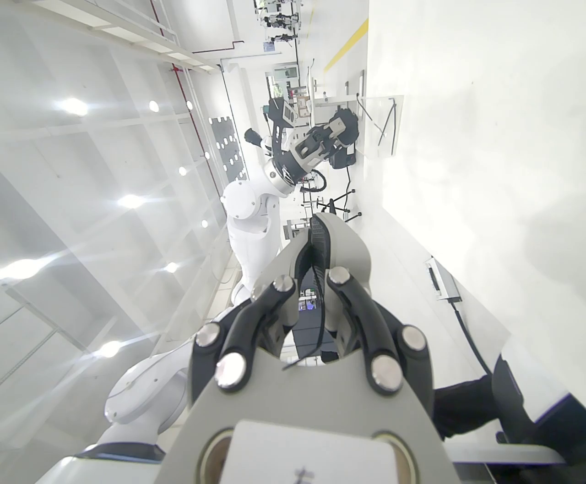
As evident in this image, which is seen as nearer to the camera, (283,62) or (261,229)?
(261,229)

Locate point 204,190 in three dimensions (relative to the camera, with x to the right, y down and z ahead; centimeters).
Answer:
(-344.6, -117.1, 662.1)

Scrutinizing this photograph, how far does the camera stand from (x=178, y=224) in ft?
17.995

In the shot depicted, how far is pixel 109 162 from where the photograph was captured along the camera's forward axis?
13.420 feet

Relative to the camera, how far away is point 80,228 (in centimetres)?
354.5

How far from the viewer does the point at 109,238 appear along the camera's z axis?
393.9 cm

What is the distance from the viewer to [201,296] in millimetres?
5904

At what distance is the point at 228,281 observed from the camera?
21.716 feet

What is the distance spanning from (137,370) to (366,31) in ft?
9.667

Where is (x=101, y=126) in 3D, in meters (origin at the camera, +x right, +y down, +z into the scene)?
(-4.104, -1.954, 3.998)

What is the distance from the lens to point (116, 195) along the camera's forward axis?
4.125 m

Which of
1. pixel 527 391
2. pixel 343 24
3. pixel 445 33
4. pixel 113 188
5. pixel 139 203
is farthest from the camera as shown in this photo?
pixel 139 203

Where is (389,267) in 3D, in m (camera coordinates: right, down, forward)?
(0.839, 0.439, 2.155)

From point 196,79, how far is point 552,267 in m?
8.487

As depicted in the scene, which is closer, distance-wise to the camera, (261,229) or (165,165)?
(261,229)

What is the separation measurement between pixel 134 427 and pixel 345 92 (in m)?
3.560

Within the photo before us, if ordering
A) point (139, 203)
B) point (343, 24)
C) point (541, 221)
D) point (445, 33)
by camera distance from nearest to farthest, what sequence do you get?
point (541, 221) → point (445, 33) → point (343, 24) → point (139, 203)

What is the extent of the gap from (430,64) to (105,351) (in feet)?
18.783

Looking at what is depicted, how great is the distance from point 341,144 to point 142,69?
7254 millimetres

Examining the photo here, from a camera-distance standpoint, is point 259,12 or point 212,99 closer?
point 259,12

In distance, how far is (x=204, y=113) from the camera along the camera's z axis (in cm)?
657.4

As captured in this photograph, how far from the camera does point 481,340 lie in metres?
1.047

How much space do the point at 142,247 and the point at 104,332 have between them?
1.670 metres
